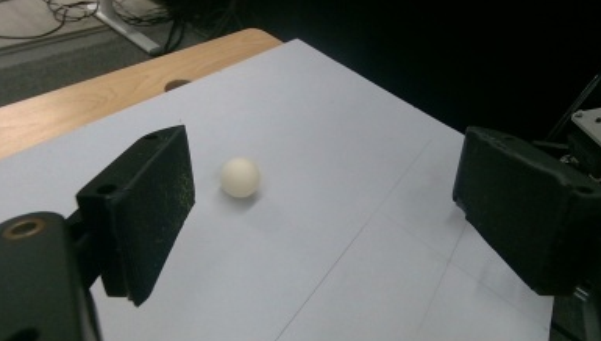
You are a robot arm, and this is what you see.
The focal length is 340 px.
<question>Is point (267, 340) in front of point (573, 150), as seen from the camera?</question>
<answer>Yep</answer>
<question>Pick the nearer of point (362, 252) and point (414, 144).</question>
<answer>point (362, 252)</answer>
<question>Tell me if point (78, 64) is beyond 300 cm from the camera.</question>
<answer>Nope</answer>
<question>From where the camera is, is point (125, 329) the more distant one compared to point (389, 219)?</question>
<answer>Nope</answer>
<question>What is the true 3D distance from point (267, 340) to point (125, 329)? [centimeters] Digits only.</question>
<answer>10</answer>
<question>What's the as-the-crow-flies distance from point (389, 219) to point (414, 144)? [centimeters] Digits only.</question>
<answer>16</answer>
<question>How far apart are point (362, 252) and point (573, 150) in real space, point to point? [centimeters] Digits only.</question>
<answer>24</answer>
